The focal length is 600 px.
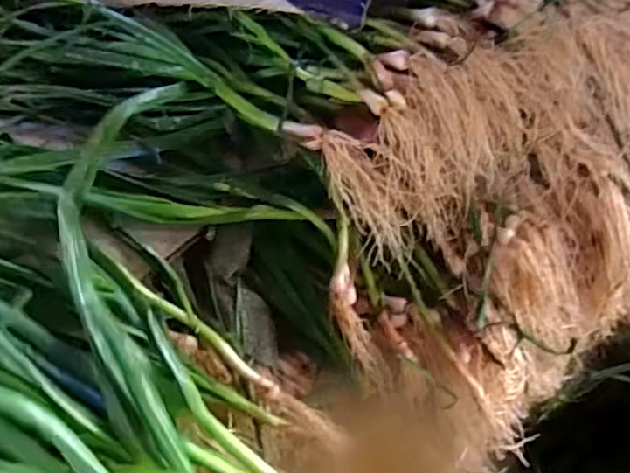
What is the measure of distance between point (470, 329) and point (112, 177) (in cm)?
33.8

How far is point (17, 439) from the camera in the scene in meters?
0.35

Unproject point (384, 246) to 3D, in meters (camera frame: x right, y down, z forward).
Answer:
(0.064, 0.009, 0.518)

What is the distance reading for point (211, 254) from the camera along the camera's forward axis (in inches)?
21.26

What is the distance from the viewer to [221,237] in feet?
1.80

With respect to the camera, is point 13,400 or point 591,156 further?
point 591,156

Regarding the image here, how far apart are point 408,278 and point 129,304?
0.738 feet

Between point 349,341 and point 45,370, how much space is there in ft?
0.72

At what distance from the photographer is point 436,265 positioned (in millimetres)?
522

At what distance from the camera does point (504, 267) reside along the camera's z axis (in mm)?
499

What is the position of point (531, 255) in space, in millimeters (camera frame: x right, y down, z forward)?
(189, 17, 492)

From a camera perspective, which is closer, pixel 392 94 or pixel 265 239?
pixel 392 94

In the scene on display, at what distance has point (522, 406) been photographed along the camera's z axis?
65.7 centimetres

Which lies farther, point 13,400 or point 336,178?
point 336,178

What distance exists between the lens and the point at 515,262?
1.629ft

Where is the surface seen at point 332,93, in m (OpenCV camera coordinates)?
(0.019, -0.126, 0.520)

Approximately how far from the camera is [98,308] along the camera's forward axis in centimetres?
44.9

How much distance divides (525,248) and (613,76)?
0.576 feet

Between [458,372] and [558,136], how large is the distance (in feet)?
0.75

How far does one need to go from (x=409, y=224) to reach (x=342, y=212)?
0.06 m

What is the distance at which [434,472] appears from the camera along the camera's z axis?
0.49 meters
